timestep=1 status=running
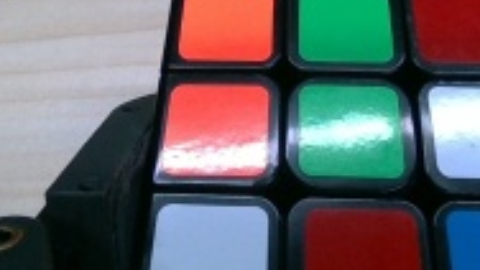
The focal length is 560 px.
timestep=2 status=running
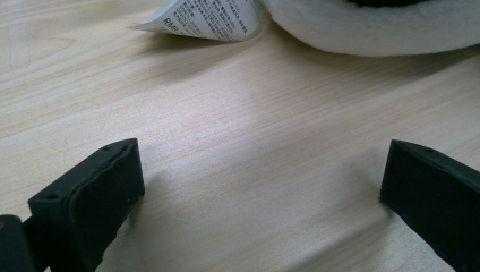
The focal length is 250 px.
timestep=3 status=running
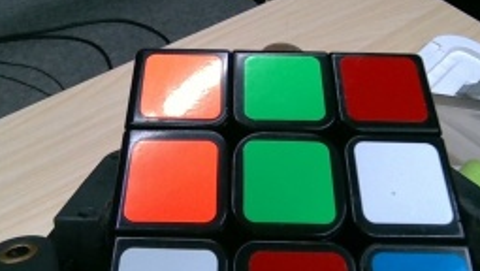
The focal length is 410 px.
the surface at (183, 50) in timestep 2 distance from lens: 129 mm
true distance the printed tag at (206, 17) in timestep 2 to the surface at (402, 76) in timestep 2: 99 mm
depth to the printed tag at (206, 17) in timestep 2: 108 mm
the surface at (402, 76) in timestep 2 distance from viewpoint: 121 mm
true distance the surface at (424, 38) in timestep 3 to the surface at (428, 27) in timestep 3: 25 mm
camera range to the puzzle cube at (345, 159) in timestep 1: 71 mm
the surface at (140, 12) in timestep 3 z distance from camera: 1508 mm
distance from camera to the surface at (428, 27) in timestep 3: 494 mm
